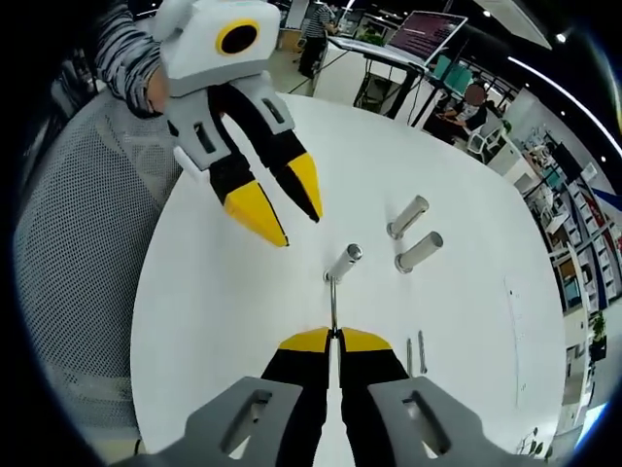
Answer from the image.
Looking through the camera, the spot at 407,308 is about 0.21 m away.
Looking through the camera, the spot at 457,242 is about 0.29 m away.
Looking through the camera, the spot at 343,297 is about 0.20 m away.
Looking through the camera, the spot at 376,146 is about 0.36 m away.
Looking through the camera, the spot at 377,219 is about 0.26 m away.
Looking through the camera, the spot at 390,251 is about 0.24 m away.
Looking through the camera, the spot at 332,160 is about 0.30 m away.
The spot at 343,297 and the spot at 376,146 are 0.30 m apart.
